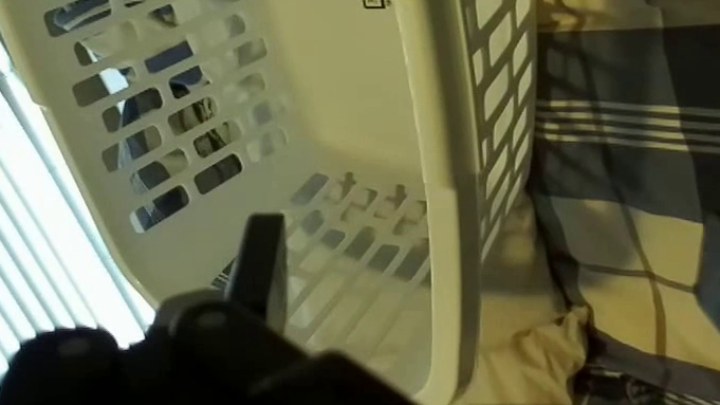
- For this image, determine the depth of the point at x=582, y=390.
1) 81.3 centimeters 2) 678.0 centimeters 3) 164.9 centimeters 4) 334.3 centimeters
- 1)
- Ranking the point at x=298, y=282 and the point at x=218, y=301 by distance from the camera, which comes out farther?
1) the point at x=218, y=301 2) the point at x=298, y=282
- 2)
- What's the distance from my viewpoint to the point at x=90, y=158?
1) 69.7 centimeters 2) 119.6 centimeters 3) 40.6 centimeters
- 1)
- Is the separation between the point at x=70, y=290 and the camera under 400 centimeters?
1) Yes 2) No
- 1)
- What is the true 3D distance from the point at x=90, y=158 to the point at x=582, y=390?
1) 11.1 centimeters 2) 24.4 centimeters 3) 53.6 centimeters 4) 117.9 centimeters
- 3)
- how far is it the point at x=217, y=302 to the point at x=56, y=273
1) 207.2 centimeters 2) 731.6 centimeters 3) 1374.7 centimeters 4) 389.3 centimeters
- 1)
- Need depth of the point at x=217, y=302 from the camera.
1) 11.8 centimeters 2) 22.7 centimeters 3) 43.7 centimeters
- 1)
